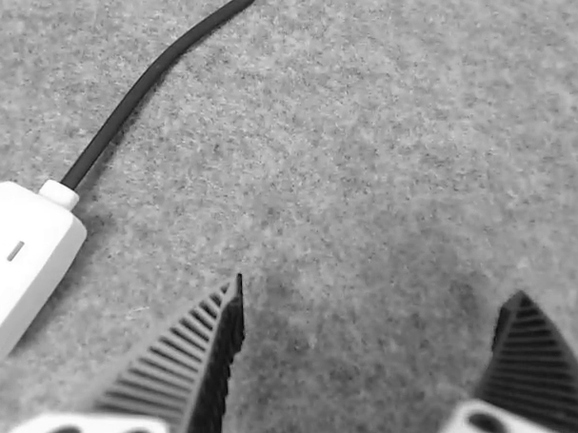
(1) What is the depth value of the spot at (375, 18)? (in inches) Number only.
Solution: 8
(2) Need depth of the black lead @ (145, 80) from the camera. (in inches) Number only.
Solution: 7
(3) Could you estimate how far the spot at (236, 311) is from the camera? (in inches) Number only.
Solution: 4
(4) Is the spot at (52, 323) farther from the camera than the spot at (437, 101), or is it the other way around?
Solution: spot at (437, 101)
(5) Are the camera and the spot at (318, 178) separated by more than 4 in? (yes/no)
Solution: yes
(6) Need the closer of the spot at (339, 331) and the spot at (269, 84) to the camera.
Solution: spot at (339, 331)
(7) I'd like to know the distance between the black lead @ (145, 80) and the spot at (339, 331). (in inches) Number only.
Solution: 5
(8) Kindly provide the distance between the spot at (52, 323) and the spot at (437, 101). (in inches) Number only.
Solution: 7
